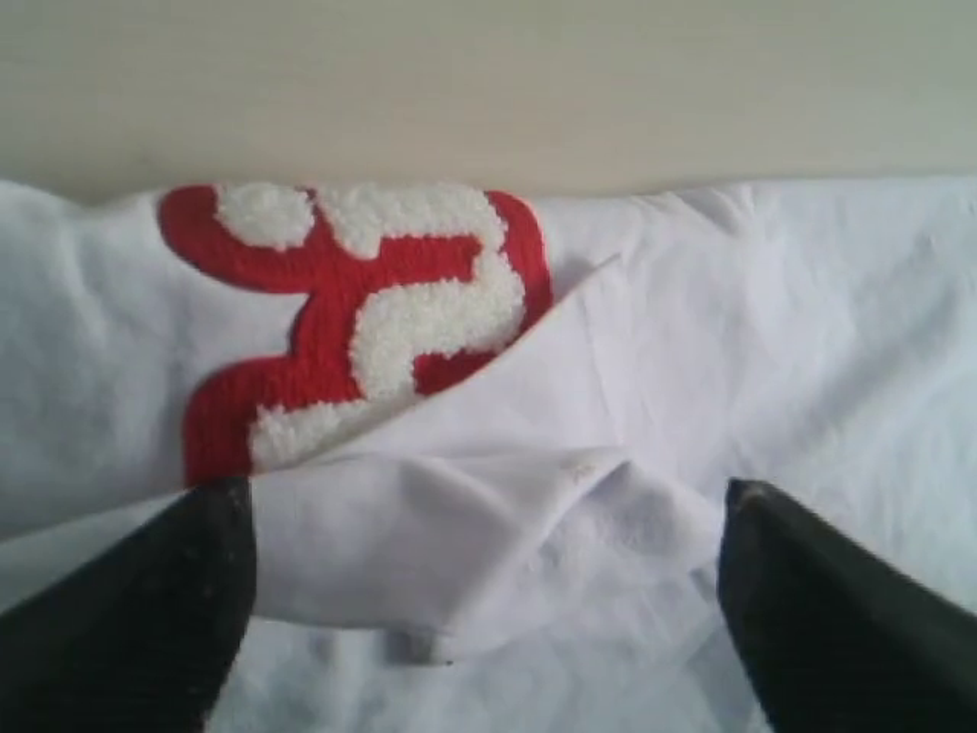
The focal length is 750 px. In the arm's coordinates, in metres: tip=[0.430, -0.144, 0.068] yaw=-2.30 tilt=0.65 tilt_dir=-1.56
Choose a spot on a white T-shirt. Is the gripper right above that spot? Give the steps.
White T-shirt: pixel (504, 533)
Spot straight below the gripper: (396, 497)
Gap right in the picture ≈ 0.023 m
Gap up in the picture ≈ -0.009 m
Picture right, in the arm's axes = (cos(yaw), sin(yaw)) = (cos(-2.30), sin(-2.30)) = (-0.666, -0.746)
Picture up, in the arm's axes = (-sin(yaw), cos(yaw)) = (0.746, -0.666)
Move = gap right × picture right + gap up × picture up = 0.023 × (-0.666, -0.746) + (-0.009) × (0.746, -0.666) = (-0.022, -0.011) m
Target = tip + move = (0.430, -0.144) + (-0.022, -0.011) = (0.408, -0.155) m
Length of the move = √((-0.022)² + (-0.011)²) = 0.025 m
Lined up (within 0.02 m)? 0.025 ≥ 0.02, so no
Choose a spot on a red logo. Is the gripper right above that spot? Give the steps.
Red logo: pixel (359, 312)
Spot straight below the gripper: (396, 497)
Gap right in the picture ≈ -0.007 m
Gap up in the picture ≈ 0.038 m
Picture right, in the arm's axes = (cos(yaw), sin(yaw)) = (cos(-2.30), sin(-2.30)) = (-0.666, -0.746)
Picture up, in the arm's axes = (-sin(yaw), cos(yaw)) = (0.746, -0.666)
Move = gap right × picture right + gap up × picture up = -0.007 × (-0.666, -0.746) + 0.038 × (0.746, -0.666) = (0.033, -0.020) m
Target = tip + move = (0.430, -0.144) + (0.033, -0.020) = (0.463, -0.164) m
Length of the move = √(0.033² + (-0.020)²) = 0.039 m
Lined up (within 0.02 m)? 0.039 ≥ 0.02, so no
